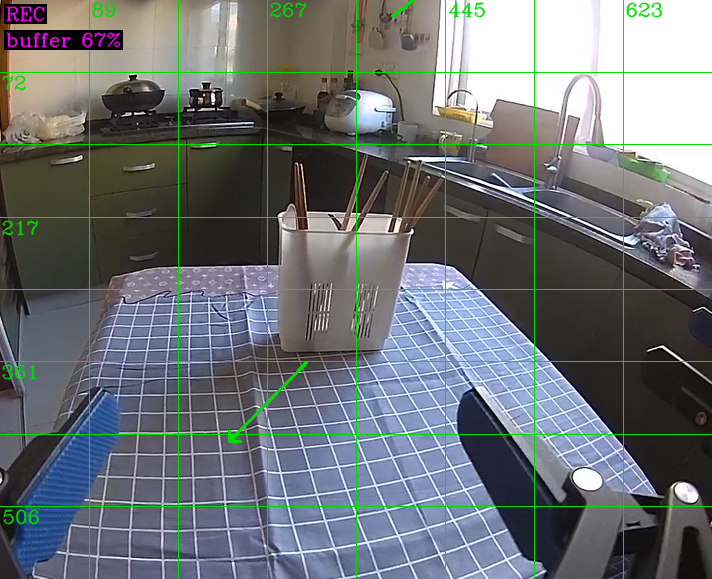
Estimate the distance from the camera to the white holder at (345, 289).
0.46m
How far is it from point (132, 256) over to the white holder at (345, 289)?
1.67m
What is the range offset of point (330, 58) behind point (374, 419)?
1.66m
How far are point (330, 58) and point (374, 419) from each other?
2.19m
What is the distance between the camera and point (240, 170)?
1.91m
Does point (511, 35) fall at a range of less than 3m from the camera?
yes
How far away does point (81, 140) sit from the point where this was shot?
1.38m
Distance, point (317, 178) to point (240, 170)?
0.50m
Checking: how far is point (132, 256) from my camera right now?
1.75m
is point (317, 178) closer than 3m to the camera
yes
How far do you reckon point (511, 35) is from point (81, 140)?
1.91m
